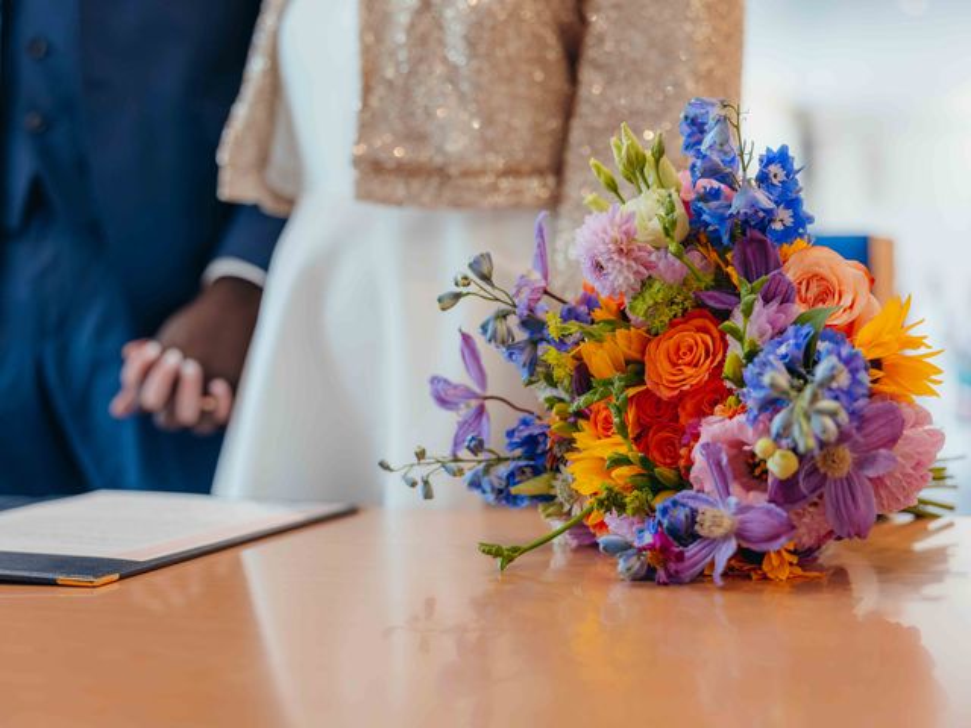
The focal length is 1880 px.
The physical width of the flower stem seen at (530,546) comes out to 0.5 cm.
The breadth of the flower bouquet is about 29.9 cm.
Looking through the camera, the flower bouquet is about 114.6 cm away.
